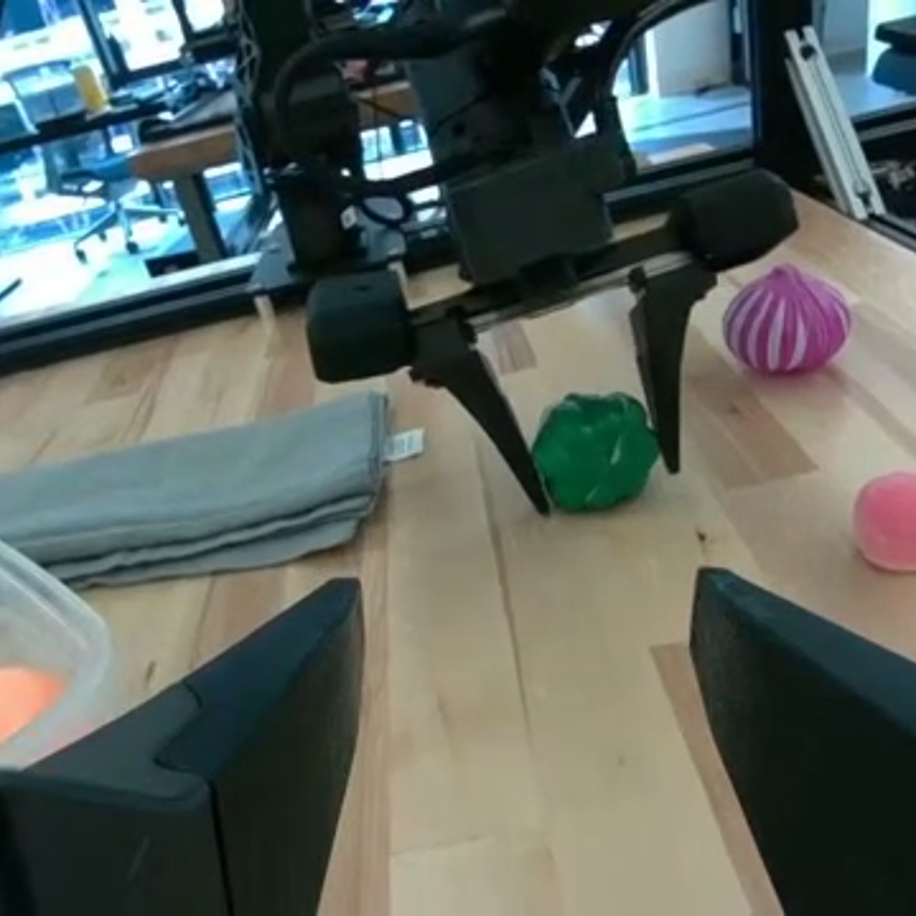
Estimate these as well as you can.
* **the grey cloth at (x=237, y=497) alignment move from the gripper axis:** left: 11.0 cm and down: 9.1 cm
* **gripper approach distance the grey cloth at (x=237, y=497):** 26.6 cm
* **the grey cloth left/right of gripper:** left
